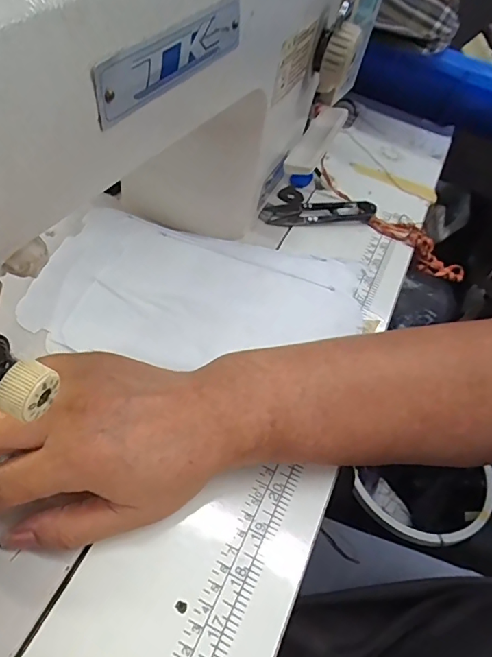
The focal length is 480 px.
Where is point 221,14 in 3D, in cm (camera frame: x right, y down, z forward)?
(-1.1, -13.8, 21.1)

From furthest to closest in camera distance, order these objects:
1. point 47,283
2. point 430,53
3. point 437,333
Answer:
point 430,53 → point 47,283 → point 437,333

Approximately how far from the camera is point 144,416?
0.799 feet

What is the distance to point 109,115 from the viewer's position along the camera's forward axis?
0.17 metres

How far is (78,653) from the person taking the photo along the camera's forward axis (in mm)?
219

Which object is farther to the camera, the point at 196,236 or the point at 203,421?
the point at 196,236

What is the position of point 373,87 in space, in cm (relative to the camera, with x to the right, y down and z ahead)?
(15.5, -29.2, 58.4)

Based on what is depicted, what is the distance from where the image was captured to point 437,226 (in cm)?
94.9

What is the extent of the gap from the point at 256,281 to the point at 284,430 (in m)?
0.15

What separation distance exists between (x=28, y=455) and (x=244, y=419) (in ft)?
0.35

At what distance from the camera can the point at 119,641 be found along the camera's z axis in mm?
225

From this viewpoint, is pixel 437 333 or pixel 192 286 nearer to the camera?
pixel 437 333

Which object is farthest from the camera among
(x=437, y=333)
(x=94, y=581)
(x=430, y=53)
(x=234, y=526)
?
(x=430, y=53)

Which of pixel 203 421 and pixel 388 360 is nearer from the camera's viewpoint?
pixel 203 421

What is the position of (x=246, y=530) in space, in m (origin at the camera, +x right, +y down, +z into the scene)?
(0.000, 0.111, 0.266)

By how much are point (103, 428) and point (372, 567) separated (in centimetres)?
31.8

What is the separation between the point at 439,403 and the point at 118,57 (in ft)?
0.77

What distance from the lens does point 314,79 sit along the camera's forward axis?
385 mm

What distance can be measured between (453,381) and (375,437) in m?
0.06

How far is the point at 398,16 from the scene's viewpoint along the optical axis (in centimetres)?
61.4

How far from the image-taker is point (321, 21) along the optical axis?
0.34m

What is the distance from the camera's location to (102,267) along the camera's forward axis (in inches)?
14.02

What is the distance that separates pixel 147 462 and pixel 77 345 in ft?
0.38
